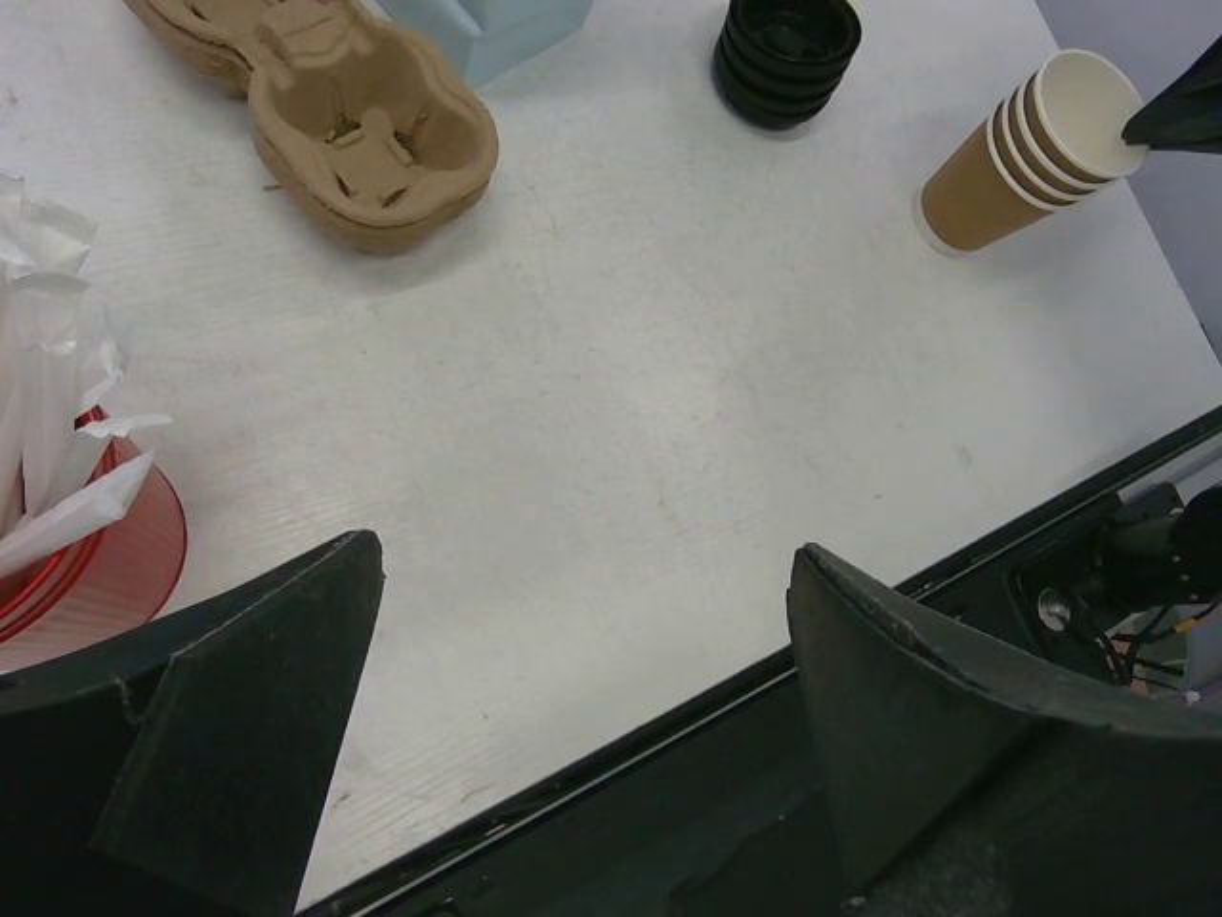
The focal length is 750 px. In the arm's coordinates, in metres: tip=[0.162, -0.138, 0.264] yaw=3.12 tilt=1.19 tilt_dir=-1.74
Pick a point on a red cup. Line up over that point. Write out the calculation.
Red cup: pixel (107, 583)
Spot straight below the gripper: (422, 624)
Offset right in the picture ≈ -0.118 m
Offset up in the picture ≈ 0.003 m
Picture right, in the arm's axes = (cos(yaw), sin(yaw)) = (cos(3.12), sin(3.12)) = (-1.000, 0.022)
Picture up, in the arm's axes = (-sin(yaw), cos(yaw)) = (-0.022, -1.000)
Move = offset right × picture right + offset up × picture up = -0.118 × (-1.000, 0.022) + 0.003 × (-0.022, -1.000) = (0.118, -0.006) m
Target = tip + move = (0.162, -0.138) + (0.118, -0.006) = (0.280, -0.144) m
Length of the move = √(0.118² + (-0.006)²) = 0.118 m
Lined up already (within 0.02 m)? 0.118 ≥ 0.02, so no
